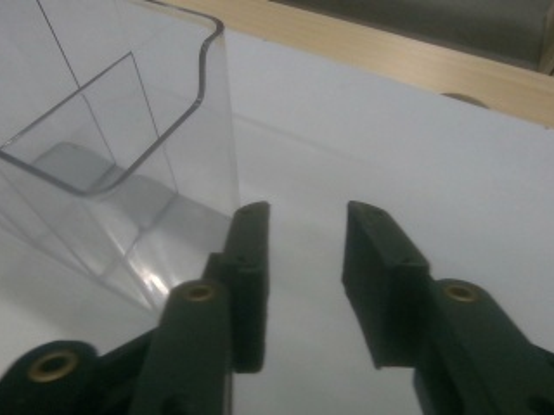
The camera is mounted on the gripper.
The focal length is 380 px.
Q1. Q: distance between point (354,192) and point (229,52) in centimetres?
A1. 15.6

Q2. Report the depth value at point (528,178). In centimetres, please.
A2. 21.0

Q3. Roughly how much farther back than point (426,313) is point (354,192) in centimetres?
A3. 13.0

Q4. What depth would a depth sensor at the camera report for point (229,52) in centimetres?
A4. 28.3

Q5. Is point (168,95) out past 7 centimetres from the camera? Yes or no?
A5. Yes

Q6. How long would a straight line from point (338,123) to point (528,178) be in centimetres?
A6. 11.1

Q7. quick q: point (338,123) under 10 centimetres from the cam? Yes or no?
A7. No

